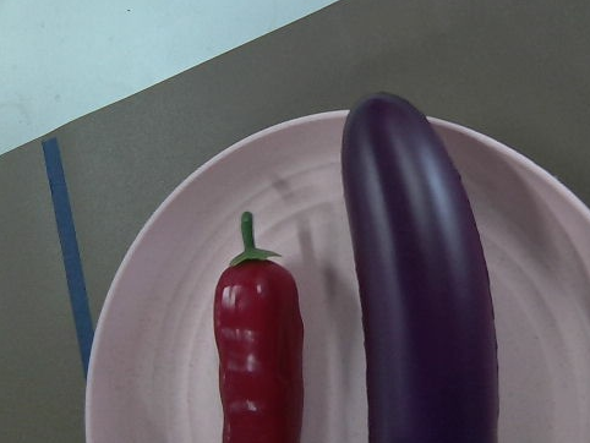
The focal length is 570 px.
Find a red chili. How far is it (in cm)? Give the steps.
Location: (260, 334)
Opposite edges: (216, 338), (302, 338)
Span in pixels = 302 - 216 = 86 px
True span ~ 3.4 cm
Distance from the camera = focal length * true span / span in pixels = 570 * 3.4 / 86 = 22.5 cm
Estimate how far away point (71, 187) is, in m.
0.287
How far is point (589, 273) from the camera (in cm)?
19.6
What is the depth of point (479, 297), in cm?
17.1
